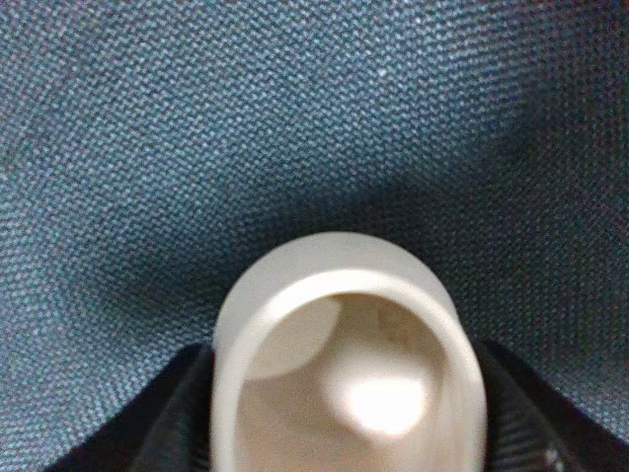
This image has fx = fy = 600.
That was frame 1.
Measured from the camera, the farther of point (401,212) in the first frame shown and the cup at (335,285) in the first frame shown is point (401,212) in the first frame shown.
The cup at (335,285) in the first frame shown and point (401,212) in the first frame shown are 39 mm apart.
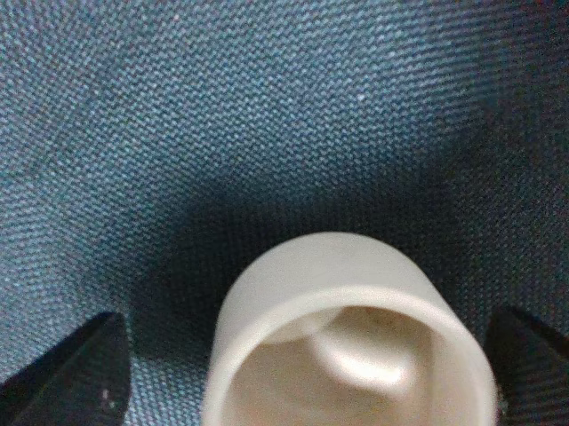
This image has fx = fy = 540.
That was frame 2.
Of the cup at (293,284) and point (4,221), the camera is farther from point (4,221).
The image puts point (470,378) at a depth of 102 mm.
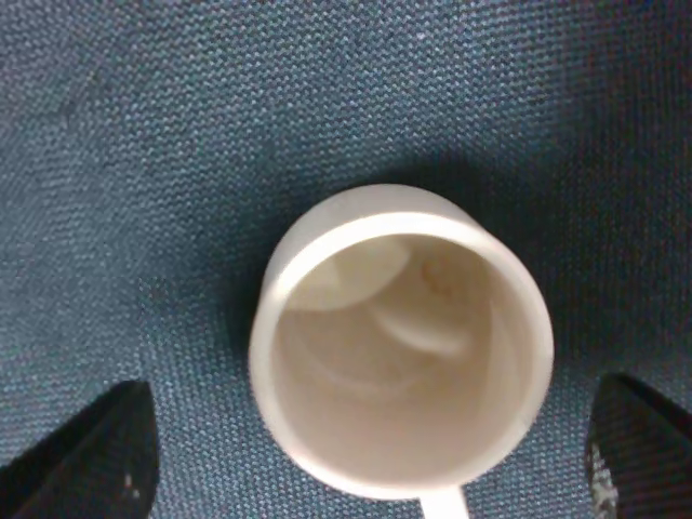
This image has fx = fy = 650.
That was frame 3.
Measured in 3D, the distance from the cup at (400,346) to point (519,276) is 49 mm.
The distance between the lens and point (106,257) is 150 mm.
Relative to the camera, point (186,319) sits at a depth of 155 mm.
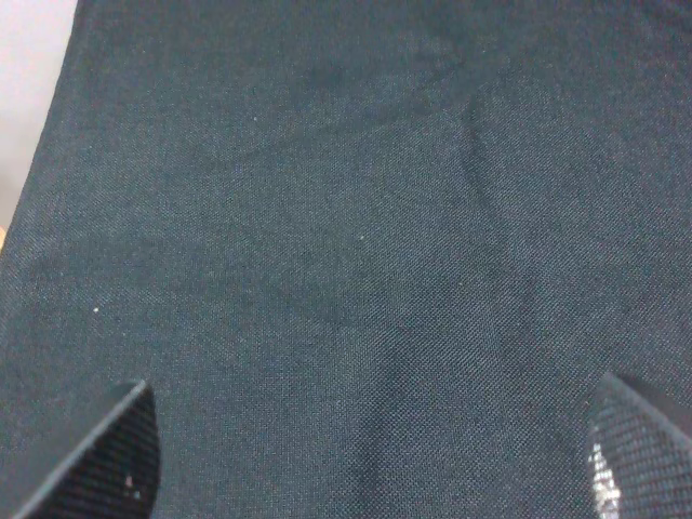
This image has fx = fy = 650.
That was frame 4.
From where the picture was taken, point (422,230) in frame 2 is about 133 mm away.
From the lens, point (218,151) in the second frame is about 126 mm away.
